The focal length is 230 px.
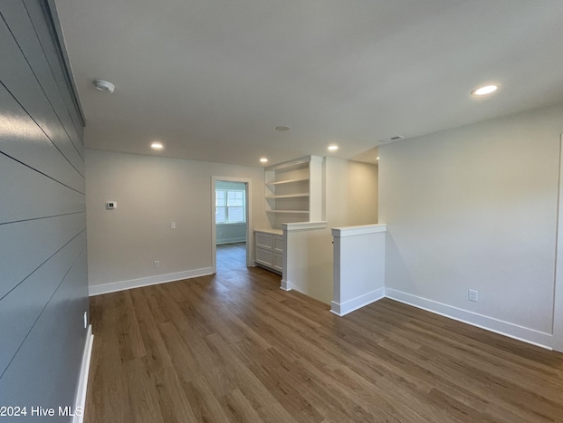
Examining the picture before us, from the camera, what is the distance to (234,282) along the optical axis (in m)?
4.33

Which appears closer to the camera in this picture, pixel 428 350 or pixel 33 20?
pixel 33 20

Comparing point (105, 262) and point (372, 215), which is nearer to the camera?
point (105, 262)

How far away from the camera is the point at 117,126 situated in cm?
264

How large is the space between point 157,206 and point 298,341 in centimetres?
337

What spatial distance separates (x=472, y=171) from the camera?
2.76 metres

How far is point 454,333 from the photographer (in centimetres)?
256

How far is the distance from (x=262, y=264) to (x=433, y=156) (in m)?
3.79

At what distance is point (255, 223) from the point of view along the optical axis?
5473mm

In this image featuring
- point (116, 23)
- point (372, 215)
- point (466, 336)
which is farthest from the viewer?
point (372, 215)

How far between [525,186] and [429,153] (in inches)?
40.1

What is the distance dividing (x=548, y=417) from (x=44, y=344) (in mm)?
2917

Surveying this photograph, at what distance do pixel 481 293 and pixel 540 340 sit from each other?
1.87ft

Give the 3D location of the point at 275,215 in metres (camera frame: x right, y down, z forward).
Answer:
(-0.15, 0.09, 5.73)

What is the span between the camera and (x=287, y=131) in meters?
2.93

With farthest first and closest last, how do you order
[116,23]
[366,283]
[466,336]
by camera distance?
[366,283], [466,336], [116,23]

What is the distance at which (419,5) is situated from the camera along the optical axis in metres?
1.12

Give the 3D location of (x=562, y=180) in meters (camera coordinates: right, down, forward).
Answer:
(2.64, -0.29, 2.21)

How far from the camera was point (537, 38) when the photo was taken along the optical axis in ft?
4.41

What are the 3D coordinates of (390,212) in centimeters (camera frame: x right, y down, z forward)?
(165, 2, 354)

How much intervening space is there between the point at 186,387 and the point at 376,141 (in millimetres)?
3577

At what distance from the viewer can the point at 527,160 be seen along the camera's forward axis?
2401mm
